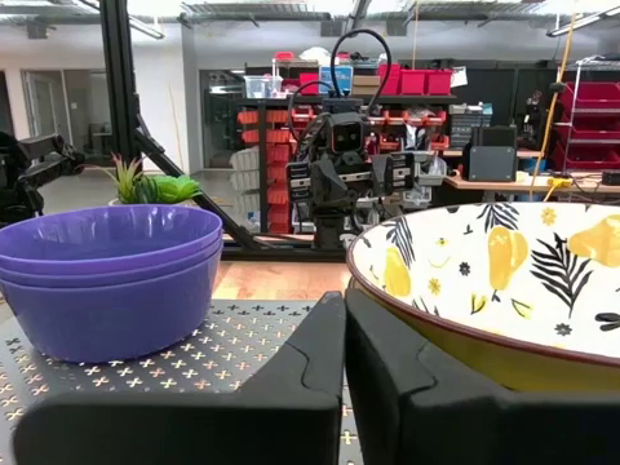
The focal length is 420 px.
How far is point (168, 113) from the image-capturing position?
16.820ft

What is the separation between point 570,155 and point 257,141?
9.559 feet

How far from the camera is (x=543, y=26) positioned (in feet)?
15.576

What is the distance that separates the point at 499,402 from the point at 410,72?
94.72 inches

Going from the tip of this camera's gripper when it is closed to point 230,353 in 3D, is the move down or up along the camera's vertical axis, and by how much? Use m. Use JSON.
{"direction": "down", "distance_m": 0.041}

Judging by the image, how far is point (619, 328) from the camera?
0.176m

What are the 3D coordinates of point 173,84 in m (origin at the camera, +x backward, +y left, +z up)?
(-5.058, 1.680, 1.816)

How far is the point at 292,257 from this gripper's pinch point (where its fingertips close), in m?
0.668

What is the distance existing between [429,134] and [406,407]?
2.408 metres

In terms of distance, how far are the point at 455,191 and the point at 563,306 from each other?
2.441 meters

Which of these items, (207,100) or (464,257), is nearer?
(464,257)

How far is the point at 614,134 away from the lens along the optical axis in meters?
3.684

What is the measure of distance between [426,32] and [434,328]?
545.0 centimetres

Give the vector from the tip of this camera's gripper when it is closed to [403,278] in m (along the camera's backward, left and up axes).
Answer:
(-0.058, -0.030, 0.001)

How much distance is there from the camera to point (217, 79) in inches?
201.11

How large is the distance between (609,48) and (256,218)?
14.591 ft

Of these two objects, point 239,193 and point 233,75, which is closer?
point 239,193

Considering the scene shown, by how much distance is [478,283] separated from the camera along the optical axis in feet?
0.618

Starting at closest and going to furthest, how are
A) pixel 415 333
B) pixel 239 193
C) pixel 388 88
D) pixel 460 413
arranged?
pixel 460 413, pixel 415 333, pixel 388 88, pixel 239 193

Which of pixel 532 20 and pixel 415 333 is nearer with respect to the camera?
pixel 415 333

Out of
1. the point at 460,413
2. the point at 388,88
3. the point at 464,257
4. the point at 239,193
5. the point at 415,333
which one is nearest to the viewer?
the point at 460,413

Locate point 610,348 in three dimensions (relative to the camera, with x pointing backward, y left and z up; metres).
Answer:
(-0.174, -0.125, -0.048)

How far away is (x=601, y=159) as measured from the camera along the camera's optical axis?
376.2cm

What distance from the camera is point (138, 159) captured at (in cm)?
71.6

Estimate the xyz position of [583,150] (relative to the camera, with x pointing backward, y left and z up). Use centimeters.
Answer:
(-378.5, -246.0, 73.9)

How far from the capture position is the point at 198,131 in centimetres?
520.0

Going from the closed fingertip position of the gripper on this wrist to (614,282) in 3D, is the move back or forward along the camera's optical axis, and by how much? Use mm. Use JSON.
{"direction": "forward", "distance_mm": 73}
